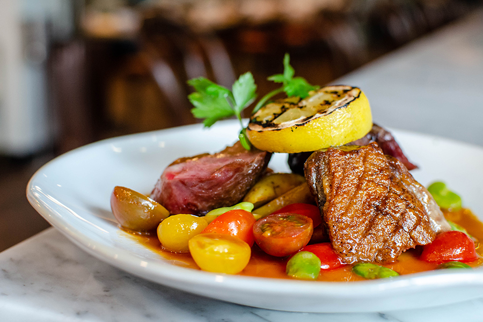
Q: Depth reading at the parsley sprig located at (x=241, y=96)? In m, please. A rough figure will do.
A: 0.35 m
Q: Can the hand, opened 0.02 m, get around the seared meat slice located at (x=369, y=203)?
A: no
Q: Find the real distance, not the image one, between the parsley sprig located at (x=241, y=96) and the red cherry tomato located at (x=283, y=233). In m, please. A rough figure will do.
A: 0.10 m
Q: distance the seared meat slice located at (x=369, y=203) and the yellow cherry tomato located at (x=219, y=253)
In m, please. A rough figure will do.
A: 0.08 m
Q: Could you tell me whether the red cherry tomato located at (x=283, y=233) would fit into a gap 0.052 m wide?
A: yes
